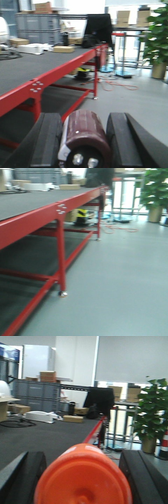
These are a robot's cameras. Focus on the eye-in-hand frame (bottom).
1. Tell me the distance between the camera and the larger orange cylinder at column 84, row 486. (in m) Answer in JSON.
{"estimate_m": 0.09}
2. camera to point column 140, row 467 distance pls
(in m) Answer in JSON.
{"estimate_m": 0.10}
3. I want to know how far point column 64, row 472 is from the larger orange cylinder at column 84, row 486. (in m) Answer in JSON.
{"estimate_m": 0.01}
